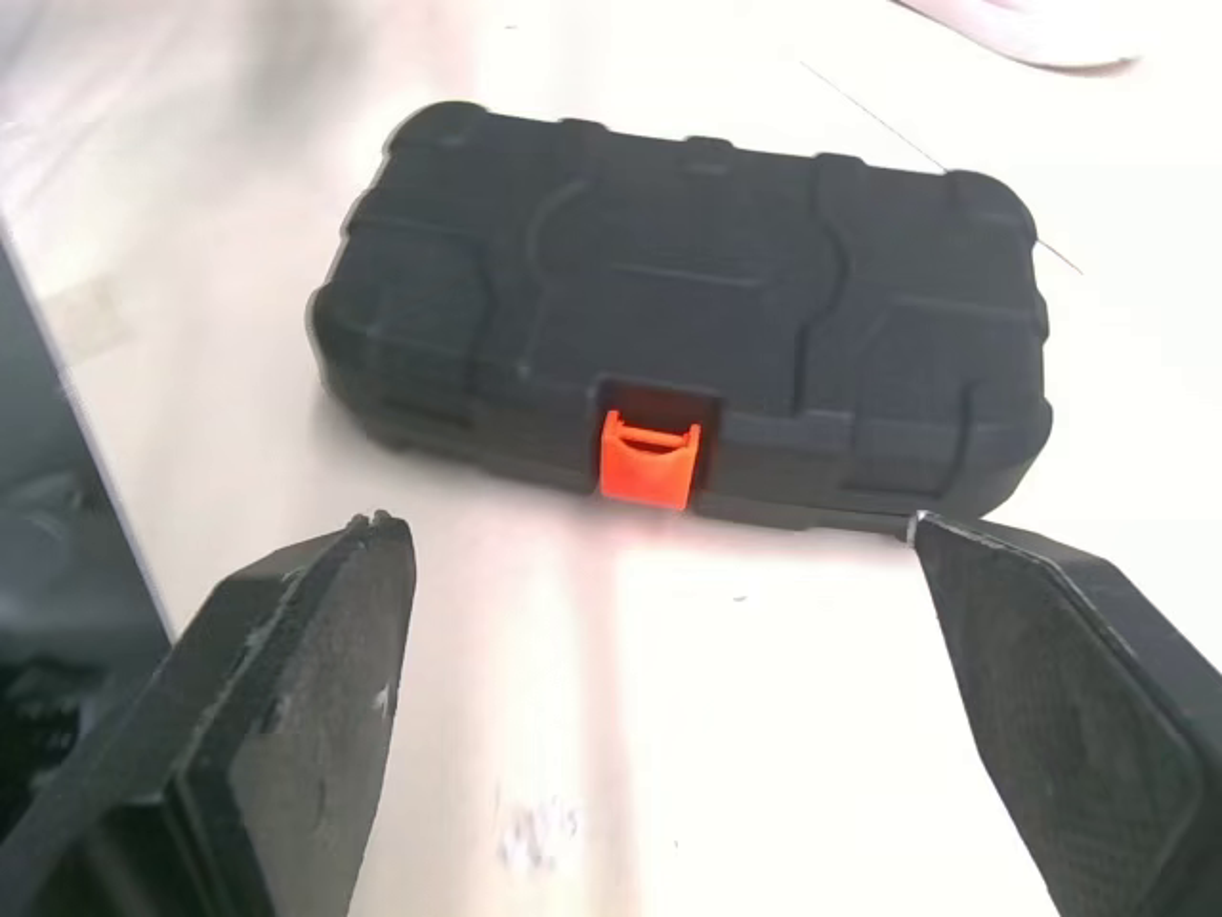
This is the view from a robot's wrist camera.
How far does the orange latch near (646, 463) sit from the tool case near (728, 333)? Reply in plain English.
The tool case near (728, 333) and the orange latch near (646, 463) sit about 47 millimeters from each other.
Along its longest axis, how long is the tool case near (728, 333)? Reply in plain English.
The object referred to as the tool case near (728, 333) is roughly 228 millimeters long.
